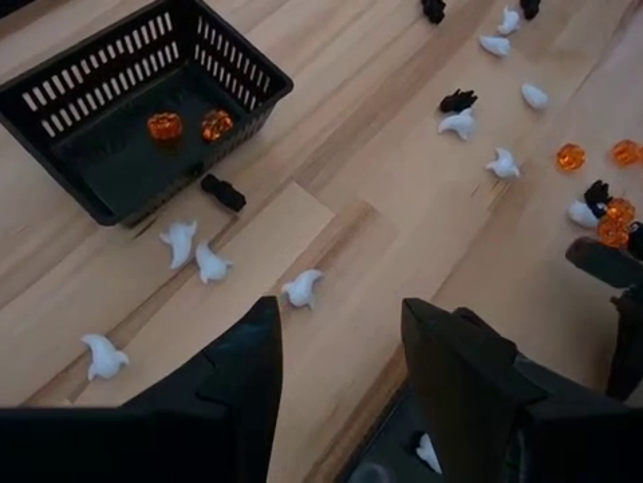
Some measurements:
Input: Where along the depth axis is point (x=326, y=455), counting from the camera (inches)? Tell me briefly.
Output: It's about 10.6 inches away.
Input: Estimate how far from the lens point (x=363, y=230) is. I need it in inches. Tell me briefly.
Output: Roughly 13.0 inches from the viewpoint.
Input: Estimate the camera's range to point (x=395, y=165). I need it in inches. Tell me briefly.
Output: About 14.0 inches from the camera.
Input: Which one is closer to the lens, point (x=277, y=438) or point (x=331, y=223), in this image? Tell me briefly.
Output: point (x=277, y=438)
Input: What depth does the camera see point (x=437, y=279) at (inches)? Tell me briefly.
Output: Somewhere near 12.9 inches.
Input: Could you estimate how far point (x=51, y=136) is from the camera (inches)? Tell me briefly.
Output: Looks like 11.6 inches.
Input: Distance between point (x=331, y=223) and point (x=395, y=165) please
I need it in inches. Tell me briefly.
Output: Approximately 3.1 inches.
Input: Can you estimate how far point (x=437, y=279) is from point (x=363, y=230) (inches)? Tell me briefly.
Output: Looks like 2.6 inches.
